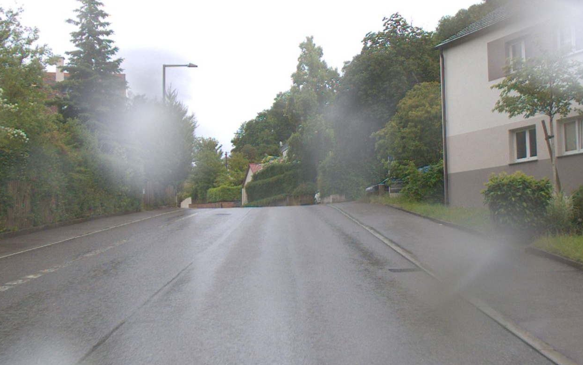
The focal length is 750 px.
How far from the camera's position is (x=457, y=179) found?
2672 centimetres

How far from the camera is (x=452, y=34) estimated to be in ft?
90.4

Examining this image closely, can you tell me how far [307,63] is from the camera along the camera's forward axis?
76.1 metres

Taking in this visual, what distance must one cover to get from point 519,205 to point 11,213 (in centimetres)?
1213

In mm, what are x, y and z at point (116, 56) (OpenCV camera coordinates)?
(-7758, -5322, 33633)

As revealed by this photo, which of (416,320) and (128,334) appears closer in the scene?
(128,334)

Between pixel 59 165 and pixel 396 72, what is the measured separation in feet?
73.6

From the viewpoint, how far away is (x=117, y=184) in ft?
98.8

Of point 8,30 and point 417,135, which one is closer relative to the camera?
point 8,30

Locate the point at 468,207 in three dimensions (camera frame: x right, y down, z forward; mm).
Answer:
(5274, 706, 22272)

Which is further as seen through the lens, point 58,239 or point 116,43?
point 116,43

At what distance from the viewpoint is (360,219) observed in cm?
2444

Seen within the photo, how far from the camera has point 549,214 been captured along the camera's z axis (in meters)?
16.1

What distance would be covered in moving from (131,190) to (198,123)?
11.9 m

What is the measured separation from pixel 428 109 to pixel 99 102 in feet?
47.5

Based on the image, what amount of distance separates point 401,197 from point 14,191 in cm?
1861

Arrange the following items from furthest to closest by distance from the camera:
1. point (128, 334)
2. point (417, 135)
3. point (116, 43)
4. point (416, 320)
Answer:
point (417, 135)
point (116, 43)
point (416, 320)
point (128, 334)

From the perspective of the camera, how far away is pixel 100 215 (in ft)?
90.9

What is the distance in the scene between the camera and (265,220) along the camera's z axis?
2640 centimetres

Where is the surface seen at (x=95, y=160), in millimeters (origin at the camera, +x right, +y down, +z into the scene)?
(-6882, -748, 26832)

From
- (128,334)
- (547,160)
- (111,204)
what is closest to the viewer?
(128,334)

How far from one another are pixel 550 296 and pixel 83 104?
2625 cm

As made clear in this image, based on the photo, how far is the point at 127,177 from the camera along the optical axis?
3130 centimetres
